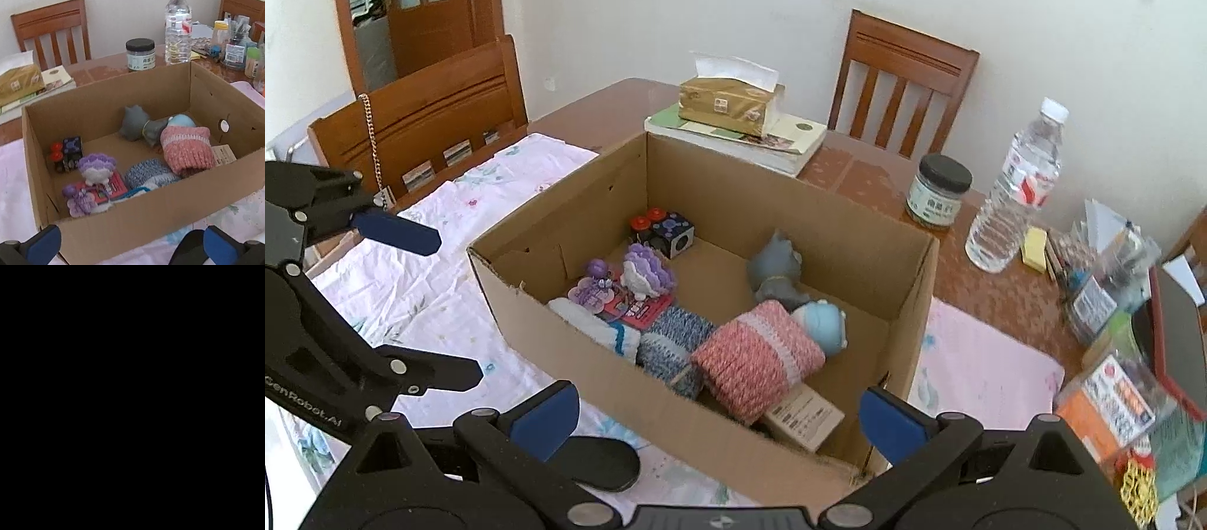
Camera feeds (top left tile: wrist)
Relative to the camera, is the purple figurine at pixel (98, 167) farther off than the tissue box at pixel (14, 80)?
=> no
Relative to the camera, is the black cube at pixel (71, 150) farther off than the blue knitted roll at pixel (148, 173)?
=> yes
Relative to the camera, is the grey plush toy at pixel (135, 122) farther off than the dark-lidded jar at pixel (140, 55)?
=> no
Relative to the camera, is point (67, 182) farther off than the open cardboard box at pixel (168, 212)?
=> yes
